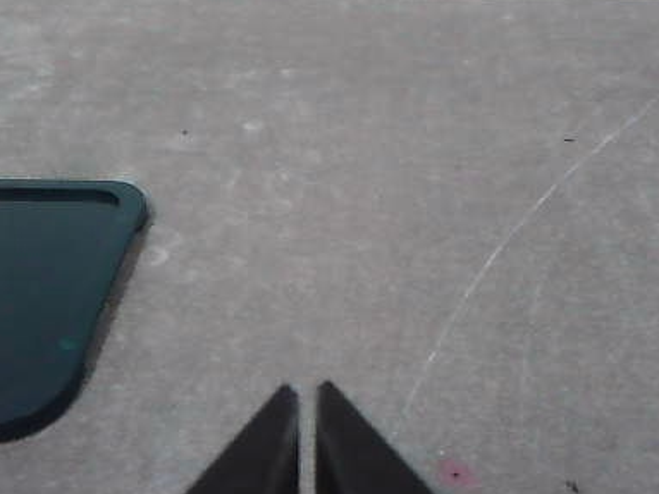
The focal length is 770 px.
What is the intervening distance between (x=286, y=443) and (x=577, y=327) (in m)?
0.24

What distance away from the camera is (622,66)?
548 mm

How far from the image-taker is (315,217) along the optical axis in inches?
15.02

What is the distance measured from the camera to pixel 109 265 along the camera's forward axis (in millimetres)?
333

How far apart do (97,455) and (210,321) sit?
0.248ft

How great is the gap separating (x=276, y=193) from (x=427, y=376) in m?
0.14

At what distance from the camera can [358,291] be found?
334 mm

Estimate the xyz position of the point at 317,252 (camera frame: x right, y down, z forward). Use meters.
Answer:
(-0.006, 0.002, 0.358)

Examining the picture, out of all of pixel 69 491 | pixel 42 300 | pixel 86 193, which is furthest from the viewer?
pixel 86 193

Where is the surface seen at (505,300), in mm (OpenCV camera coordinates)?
(74, 23, 332)

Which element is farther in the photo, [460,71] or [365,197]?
[460,71]

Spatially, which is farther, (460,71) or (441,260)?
(460,71)

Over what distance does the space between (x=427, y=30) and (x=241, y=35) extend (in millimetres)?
145

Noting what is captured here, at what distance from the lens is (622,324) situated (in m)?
0.32

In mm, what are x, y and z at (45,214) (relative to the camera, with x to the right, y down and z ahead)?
(-137, -16, 371)

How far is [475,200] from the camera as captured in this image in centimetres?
39.9

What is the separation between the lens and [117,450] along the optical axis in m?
0.26

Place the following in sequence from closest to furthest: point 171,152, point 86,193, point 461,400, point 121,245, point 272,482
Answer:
1. point 272,482
2. point 461,400
3. point 121,245
4. point 86,193
5. point 171,152

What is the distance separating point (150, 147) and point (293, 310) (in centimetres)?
16.6

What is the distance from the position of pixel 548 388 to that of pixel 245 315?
0.396 feet

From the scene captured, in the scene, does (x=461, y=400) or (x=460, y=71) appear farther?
(x=460, y=71)

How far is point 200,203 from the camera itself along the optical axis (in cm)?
38.9

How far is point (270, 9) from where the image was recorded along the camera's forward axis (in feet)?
2.10
